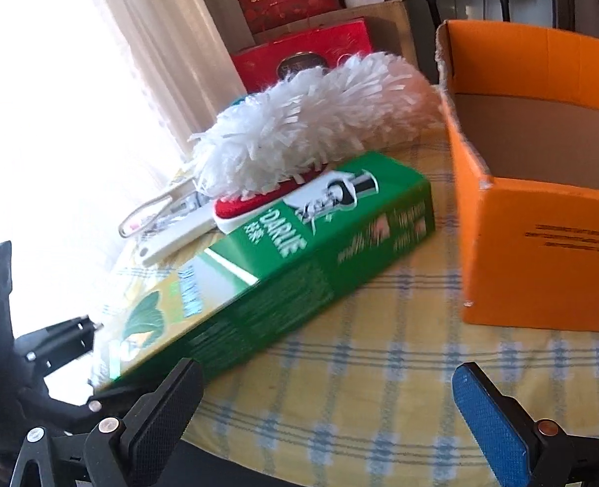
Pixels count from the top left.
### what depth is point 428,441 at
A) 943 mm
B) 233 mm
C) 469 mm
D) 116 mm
D) 116 mm

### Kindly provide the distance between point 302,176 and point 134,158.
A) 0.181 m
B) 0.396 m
B) 0.396 m

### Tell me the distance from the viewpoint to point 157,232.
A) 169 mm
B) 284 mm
B) 284 mm

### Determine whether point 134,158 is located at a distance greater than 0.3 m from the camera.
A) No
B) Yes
B) Yes

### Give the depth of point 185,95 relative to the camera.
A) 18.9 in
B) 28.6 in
A) 18.9 in

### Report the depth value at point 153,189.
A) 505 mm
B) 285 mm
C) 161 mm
A) 505 mm

